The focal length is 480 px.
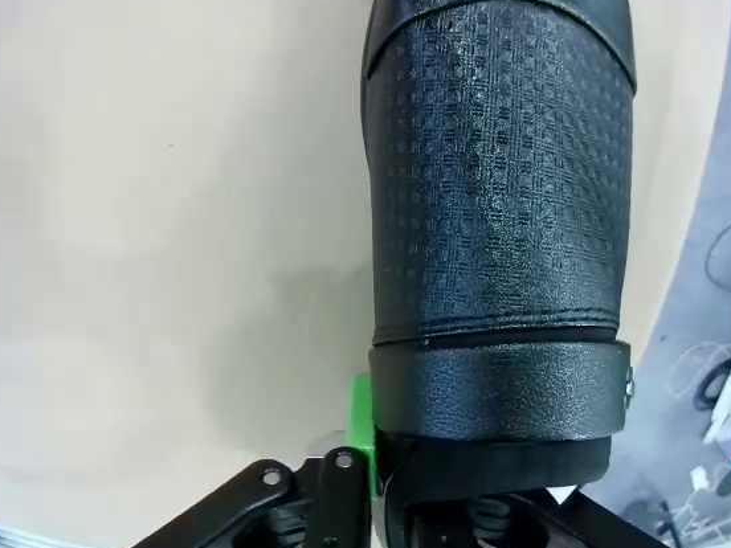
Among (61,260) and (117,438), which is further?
(117,438)

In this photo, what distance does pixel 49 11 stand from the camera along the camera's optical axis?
4.80 inches

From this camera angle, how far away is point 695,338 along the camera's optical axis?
1409mm

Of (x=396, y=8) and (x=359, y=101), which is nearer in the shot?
(x=396, y=8)

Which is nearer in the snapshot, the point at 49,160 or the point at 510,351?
the point at 510,351

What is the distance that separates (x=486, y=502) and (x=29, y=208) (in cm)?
18.7

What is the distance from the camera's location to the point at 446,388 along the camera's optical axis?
0.324ft

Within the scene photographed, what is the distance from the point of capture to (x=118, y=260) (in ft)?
0.562

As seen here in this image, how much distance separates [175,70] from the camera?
0.455 ft

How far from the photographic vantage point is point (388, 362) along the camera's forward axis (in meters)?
0.109

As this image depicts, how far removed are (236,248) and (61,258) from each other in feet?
0.253

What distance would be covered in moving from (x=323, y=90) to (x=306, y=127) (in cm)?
1.4

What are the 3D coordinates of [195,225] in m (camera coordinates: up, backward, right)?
(0.017, -0.166, -0.062)

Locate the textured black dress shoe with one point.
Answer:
(495, 208)

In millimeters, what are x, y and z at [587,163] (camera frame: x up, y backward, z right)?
(27, -105, 53)

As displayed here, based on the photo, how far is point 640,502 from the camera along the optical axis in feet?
6.352

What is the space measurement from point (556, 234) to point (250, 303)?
0.400 feet

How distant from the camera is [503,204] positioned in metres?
0.103
